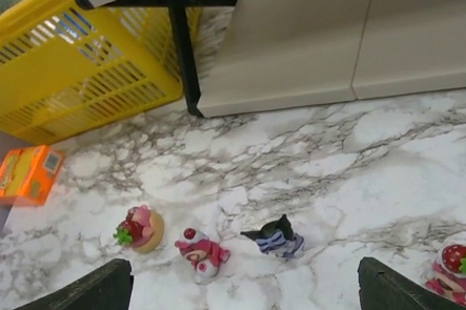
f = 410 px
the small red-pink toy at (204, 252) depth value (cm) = 46
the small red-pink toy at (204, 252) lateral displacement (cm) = left 5
